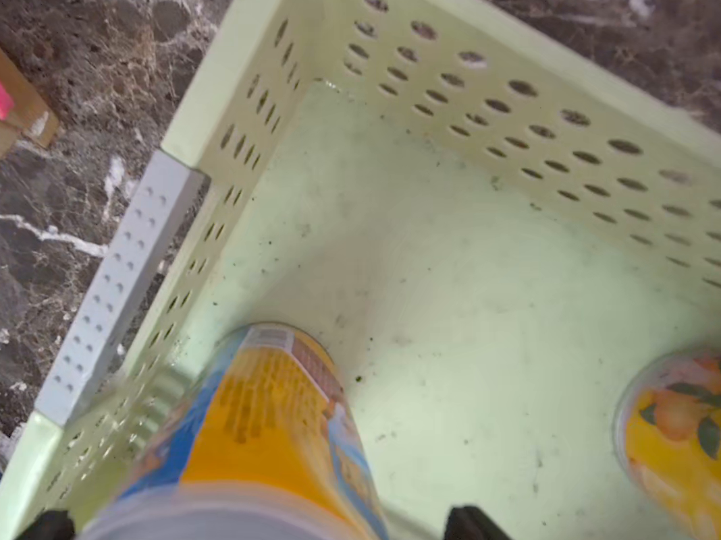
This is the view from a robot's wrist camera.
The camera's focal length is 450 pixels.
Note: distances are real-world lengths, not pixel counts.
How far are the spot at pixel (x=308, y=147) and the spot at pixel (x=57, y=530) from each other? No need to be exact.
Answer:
0.16 m
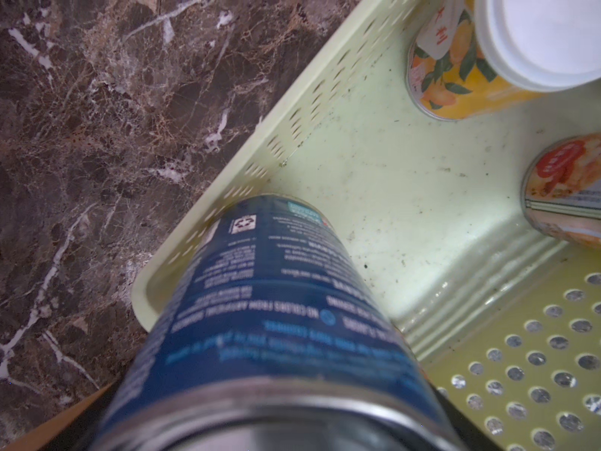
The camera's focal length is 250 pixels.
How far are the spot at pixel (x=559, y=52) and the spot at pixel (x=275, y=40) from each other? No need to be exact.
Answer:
0.14 m
